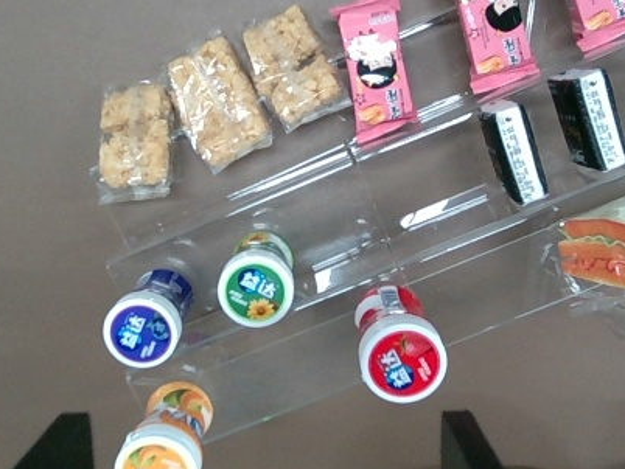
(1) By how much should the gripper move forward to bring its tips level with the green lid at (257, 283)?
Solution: about 27.8 centimeters
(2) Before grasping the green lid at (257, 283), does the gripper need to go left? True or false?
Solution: true
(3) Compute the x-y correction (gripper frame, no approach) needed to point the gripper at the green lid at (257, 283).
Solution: left 3.0 centimeters, down 3.4 centimeters
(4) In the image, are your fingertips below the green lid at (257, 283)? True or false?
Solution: true
